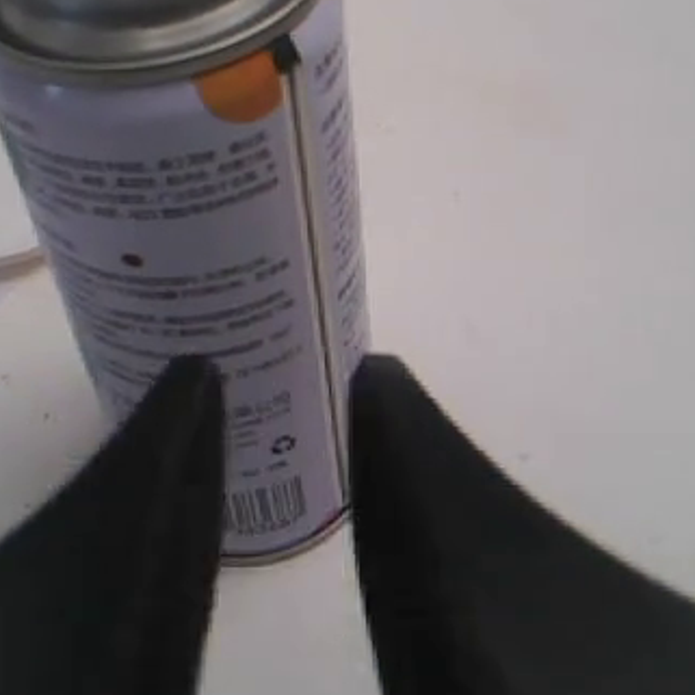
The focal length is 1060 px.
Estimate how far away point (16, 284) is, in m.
0.312
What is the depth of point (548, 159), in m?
0.338
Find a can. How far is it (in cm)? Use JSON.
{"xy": [163, 154], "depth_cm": 15.4}
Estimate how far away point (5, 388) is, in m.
0.283
